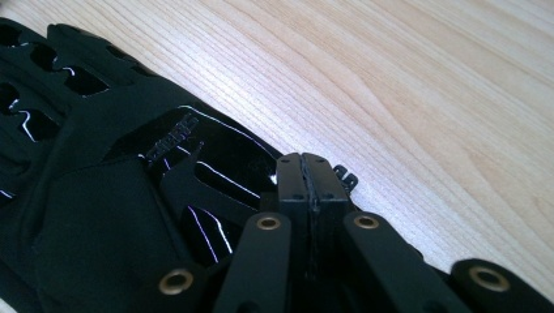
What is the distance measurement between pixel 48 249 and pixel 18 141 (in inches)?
1.71

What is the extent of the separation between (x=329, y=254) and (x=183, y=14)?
0.150m

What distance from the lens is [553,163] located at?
13.5 cm

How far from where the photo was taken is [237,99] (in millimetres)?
137

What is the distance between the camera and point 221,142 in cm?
11.1

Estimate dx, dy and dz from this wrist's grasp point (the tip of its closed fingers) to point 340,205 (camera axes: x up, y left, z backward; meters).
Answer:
(-0.006, -0.008, 0.038)

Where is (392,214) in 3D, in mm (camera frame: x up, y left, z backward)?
(-25, -49, -120)

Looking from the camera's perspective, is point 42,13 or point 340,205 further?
point 42,13

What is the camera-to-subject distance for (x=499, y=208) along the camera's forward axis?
123 mm

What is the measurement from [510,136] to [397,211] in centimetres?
7.4

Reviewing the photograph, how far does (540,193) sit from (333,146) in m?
0.096

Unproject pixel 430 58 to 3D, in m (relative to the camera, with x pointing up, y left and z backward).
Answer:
(0.054, -0.084, -0.155)

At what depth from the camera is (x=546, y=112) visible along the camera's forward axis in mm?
145

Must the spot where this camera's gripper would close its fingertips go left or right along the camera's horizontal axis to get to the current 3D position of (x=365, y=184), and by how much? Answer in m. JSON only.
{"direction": "right", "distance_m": 0.030}

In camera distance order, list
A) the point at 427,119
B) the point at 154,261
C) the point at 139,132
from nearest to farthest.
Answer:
the point at 154,261
the point at 139,132
the point at 427,119

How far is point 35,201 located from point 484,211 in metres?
0.172

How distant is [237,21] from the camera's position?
15.8cm

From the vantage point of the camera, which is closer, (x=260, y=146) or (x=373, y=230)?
(x=373, y=230)

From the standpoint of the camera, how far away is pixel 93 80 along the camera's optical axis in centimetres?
12.4

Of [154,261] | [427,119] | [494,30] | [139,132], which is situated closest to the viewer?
[154,261]

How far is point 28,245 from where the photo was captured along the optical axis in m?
0.088

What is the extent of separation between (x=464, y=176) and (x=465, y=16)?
0.107 m

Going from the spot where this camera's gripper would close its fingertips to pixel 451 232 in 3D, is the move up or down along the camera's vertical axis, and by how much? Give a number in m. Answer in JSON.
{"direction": "down", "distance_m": 0.025}

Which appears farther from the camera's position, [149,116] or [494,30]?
[494,30]

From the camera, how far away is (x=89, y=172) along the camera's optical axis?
10.0 centimetres

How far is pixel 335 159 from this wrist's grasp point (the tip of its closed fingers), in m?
0.024

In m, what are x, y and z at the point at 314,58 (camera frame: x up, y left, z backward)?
(0.052, -0.020, -0.150)
